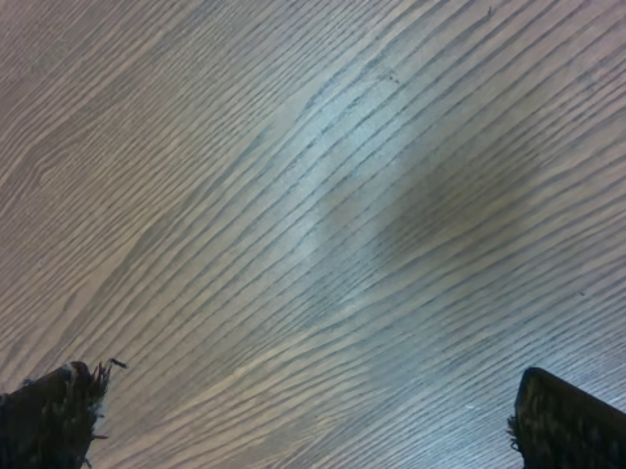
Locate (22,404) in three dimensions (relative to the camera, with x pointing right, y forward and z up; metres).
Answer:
(-0.049, 0.070, -0.029)

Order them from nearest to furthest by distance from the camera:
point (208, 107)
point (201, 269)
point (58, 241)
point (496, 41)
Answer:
point (496, 41) → point (208, 107) → point (201, 269) → point (58, 241)

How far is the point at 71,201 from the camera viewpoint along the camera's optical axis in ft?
1.020

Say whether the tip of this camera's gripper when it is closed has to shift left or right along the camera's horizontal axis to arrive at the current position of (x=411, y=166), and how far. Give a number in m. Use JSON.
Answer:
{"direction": "right", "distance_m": 0.060}

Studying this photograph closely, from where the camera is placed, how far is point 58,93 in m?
0.298

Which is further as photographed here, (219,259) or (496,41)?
(219,259)

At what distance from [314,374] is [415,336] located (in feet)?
0.245

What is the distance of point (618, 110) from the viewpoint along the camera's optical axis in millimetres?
230

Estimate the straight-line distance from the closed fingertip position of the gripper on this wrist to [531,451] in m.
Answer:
0.049

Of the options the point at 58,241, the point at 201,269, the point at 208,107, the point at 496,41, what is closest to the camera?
the point at 496,41

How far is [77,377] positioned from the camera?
0.086 meters

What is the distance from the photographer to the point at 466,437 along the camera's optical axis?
0.281 metres

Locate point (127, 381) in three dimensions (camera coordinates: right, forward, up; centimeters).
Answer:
(-14.5, 32.8, -11.4)

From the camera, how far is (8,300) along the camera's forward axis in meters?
0.339

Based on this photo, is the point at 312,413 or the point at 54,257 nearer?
the point at 312,413

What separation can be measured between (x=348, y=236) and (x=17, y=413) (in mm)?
218

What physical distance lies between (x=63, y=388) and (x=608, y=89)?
0.918 feet

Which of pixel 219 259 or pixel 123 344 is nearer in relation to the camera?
pixel 219 259

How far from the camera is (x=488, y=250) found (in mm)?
257

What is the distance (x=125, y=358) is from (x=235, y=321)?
3.90 inches

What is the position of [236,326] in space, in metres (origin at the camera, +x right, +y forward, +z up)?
(-0.054, 0.301, -0.065)

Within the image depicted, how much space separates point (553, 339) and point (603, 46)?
0.170 metres

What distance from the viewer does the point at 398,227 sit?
0.871 feet

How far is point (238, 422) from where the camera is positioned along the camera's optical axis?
0.314 meters

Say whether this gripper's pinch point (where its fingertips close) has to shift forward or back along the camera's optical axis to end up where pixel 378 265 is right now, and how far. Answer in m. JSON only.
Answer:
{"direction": "forward", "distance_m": 0.177}

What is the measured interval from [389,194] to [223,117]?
119 mm

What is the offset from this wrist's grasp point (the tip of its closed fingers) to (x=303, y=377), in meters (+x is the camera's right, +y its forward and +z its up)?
(-0.007, 0.202, -0.066)
